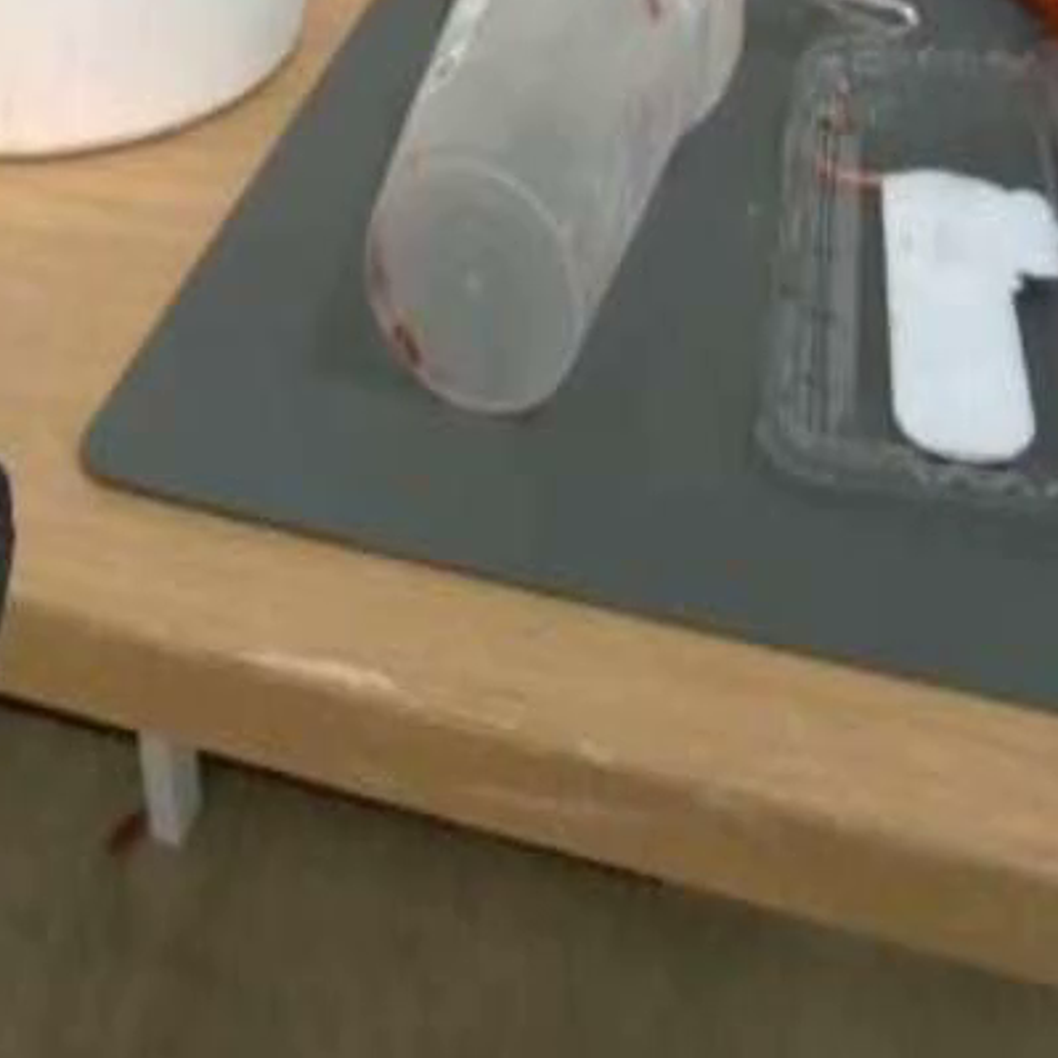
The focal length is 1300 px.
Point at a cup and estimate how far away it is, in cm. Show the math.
Location: (584, 51)
Endpoints: (427, 66), (671, 149)
Apparent size = √((671 − 427)² + (149 − 66)²) = 258 px
Physical size ≈ 6.9 cm
Depth = focal length × physical size / apparent size = 1300 × 6.9 / 258 = 34.8 cm
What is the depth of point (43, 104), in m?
0.412
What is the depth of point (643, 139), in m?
0.338
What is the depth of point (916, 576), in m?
0.287
